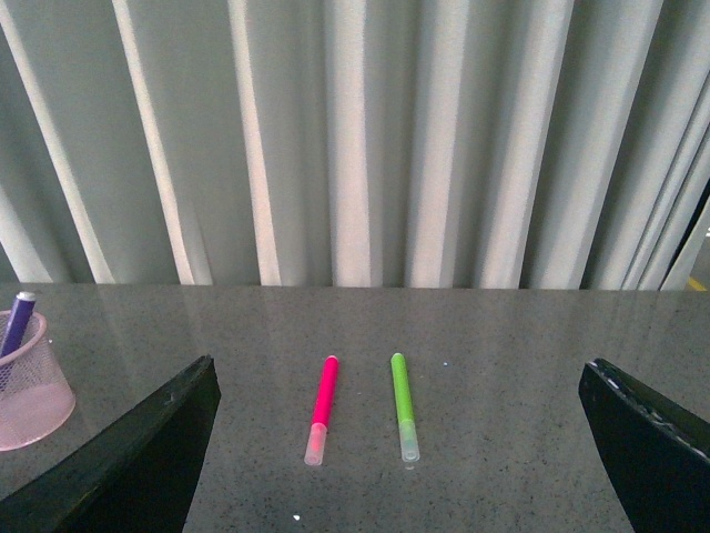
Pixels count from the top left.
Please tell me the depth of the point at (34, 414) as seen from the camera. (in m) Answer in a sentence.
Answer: Measured from the camera, the point at (34, 414) is 0.401 meters away.
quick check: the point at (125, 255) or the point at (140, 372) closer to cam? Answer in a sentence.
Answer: Of the point at (125, 255) and the point at (140, 372), the camera is closer to the point at (140, 372).
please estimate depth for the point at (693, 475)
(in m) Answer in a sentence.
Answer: Along the camera's viewing axis, the point at (693, 475) is 0.069 meters out.
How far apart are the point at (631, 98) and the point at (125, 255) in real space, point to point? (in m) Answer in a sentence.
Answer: A string stretched from the point at (631, 98) to the point at (125, 255) would measure 0.707 meters.
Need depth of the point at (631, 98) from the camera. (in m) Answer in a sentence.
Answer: Along the camera's viewing axis, the point at (631, 98) is 0.503 meters out.
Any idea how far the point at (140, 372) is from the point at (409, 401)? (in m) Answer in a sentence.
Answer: The 3D distance between the point at (140, 372) and the point at (409, 401) comes to 0.306 meters.
